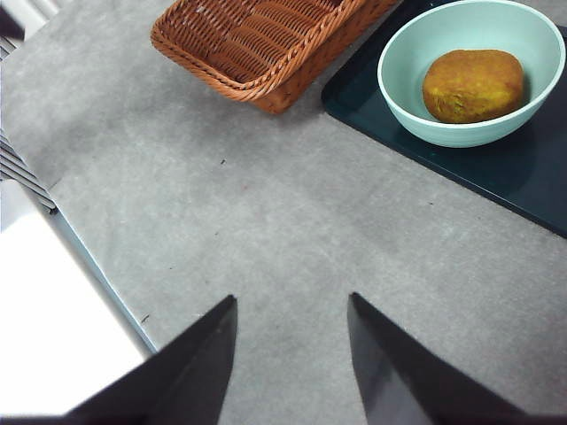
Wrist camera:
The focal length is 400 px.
For the fingers to point straight at the bowl at (x=416, y=98), how much horizontal and vertical travel is needed?
A: right: 0.103 m / up: 0.040 m
B: left: 0.103 m / down: 0.040 m
C: right: 0.103 m / down: 0.040 m
D: left: 0.103 m / up: 0.040 m
A: right: 0.103 m / up: 0.040 m
What distance is the bowl at (x=416, y=98) from the camera at?
A: 2.046 m
B: 1.111 m
C: 0.603 m
D: 0.328 m
D: 0.328 m
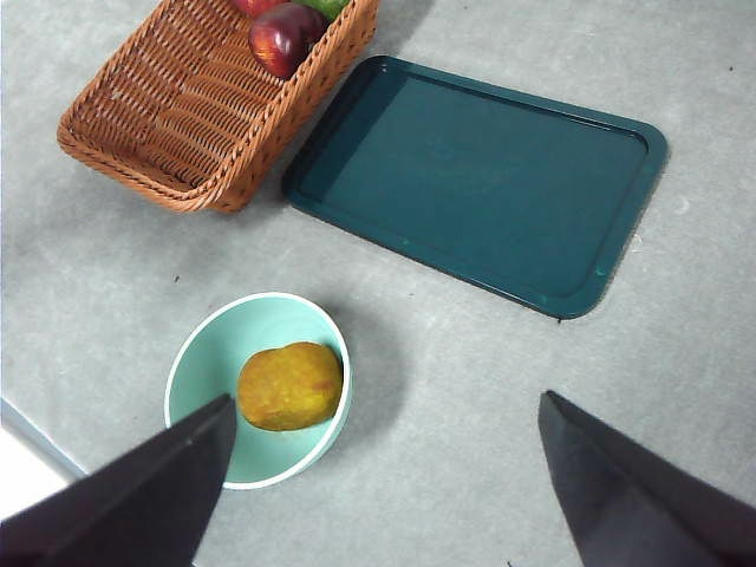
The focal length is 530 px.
What distance is the teal bowl at (x=201, y=356) from the camera at?
A: 0.034 m
B: 0.352 m
C: 0.161 m
D: 0.074 m
B: 0.352 m
